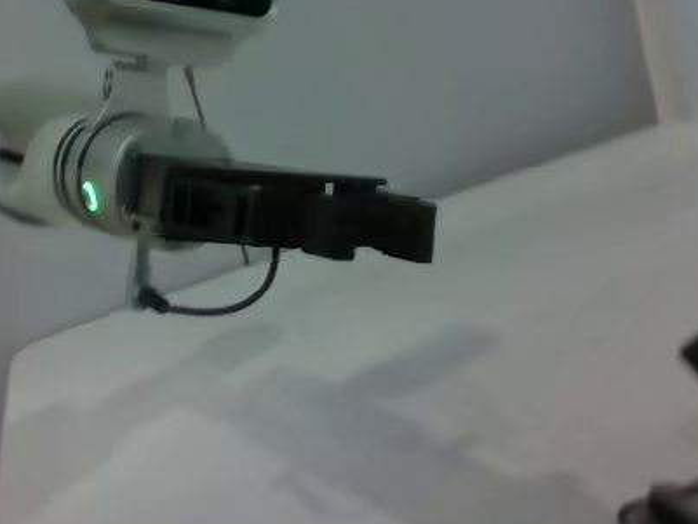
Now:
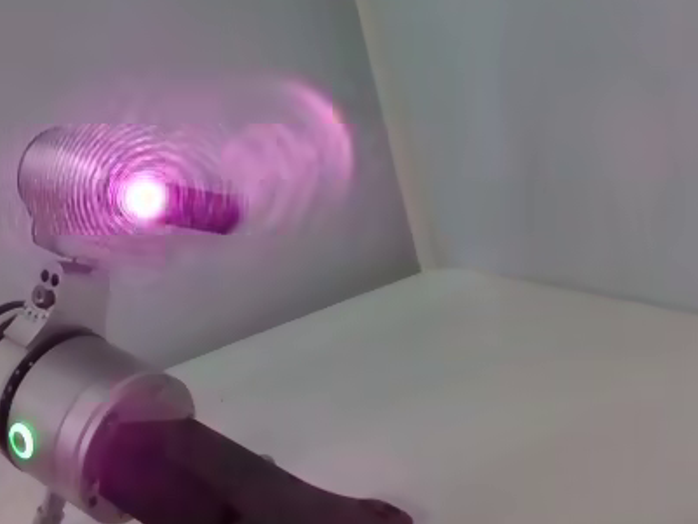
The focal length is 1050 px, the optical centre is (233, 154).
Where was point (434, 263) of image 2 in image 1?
[675, 113]
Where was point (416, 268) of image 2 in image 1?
[654, 118]
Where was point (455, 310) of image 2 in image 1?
[694, 175]
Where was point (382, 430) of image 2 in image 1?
[606, 307]
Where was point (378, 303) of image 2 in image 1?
[607, 162]
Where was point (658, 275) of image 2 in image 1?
out of view
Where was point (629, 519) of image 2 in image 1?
out of view
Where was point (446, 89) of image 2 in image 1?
out of view
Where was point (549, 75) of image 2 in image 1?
out of view
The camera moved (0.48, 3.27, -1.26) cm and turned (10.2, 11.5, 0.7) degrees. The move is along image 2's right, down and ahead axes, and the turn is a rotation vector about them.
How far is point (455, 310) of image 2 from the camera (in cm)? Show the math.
In image 1: (694, 175)
Lens distortion: small
Corrected for the turn = (694, 175) rotated by (-10.2, -11.5, -0.7) degrees = (467, 354)
Disparity in y = 354 − 310 = 44 px
Pixels from centre = 354 − 154 = 200 px
Depth = (focal length × move down − pixels from centre × move ahead) ÷ disparity = (1050 × 3.27 − 200 × (-1.26)) ÷ 44 = (3433.5 − (-252)) ÷ 44 = 3685.5 ÷ 44 = 83.8 cm
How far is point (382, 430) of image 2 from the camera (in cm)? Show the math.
In image 1: (606, 307)
Lens distortion: small
Corrected for the turn = (606, 307) rotated by (-10.2, -11.5, -0.7) degrees = (394, 489)
Disparity in y = 489 − 430 = 59 px
Pixels from centre = 489 − 154 = 335 px
Depth = (focal length × move down − pixels from centre × move ahead) ÷ disparity = (1050 × 3.27 − 335 × (-1.26)) ÷ 59 = (3433.5 − (-422.1)) ÷ 59 = 3855.6 ÷ 59 = 65.3 cm
